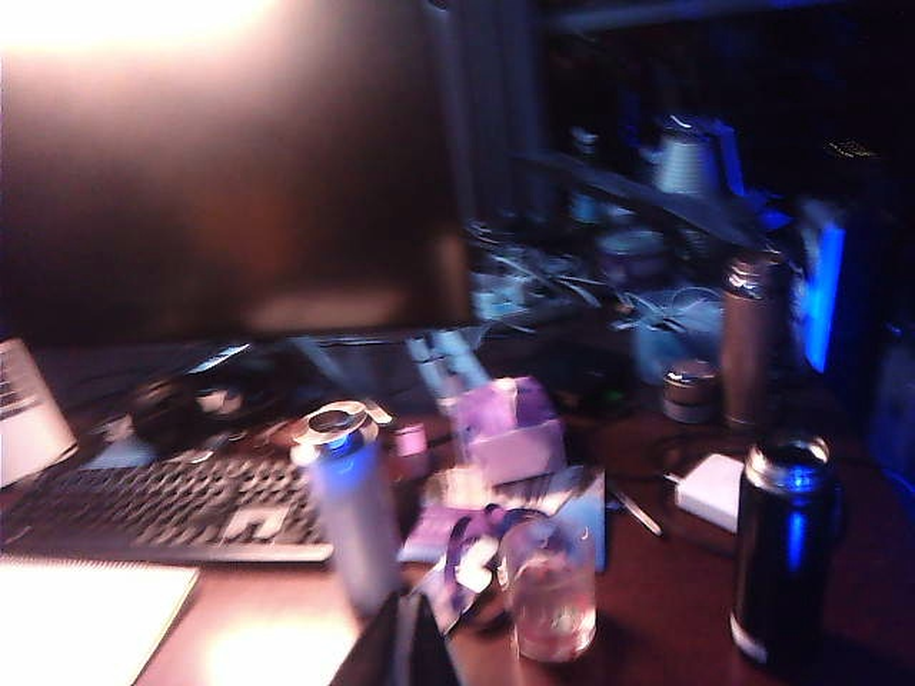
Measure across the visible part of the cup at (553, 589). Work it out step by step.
Real size ≈ 7.1 cm
Endpoints: (507, 591), (594, 589)
Size in the image = √((594 - 507)² + (591 - 589)²) = 87 px
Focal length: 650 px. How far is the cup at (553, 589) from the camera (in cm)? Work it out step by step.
Depth = focal length × real size / size in the image = 650 × 7.1 / 87 = 53.0 cm
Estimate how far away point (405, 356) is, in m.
1.023
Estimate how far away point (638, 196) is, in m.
1.023
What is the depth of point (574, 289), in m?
1.161
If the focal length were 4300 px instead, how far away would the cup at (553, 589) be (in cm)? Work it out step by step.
Depth = focal length × real size / size in the image = 4300 × 7.1 / 87 = 350.9 cm
